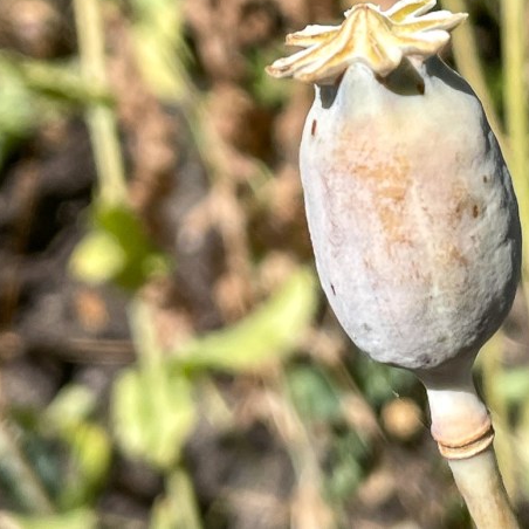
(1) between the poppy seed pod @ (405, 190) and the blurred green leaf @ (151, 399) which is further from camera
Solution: The blurred green leaf.
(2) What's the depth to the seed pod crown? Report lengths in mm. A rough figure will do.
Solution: 207 mm.
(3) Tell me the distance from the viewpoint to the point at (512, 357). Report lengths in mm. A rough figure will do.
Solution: 654 mm.
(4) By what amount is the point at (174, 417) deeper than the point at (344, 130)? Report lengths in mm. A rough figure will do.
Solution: 298 mm.
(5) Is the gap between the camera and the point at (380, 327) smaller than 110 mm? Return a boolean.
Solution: False
